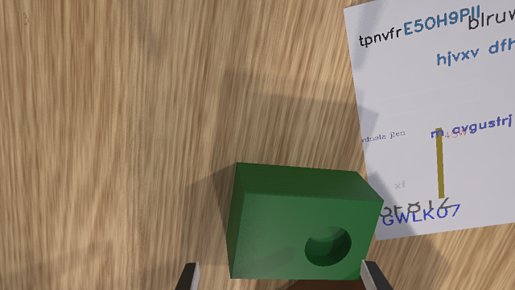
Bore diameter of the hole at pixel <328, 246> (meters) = 0.023
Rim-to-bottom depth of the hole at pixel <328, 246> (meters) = 0.007
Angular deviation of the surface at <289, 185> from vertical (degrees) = 0
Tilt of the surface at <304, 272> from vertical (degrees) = 90
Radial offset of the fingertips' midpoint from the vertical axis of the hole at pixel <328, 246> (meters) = 0.030
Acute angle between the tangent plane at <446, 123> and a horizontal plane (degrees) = 14
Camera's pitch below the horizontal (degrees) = 66
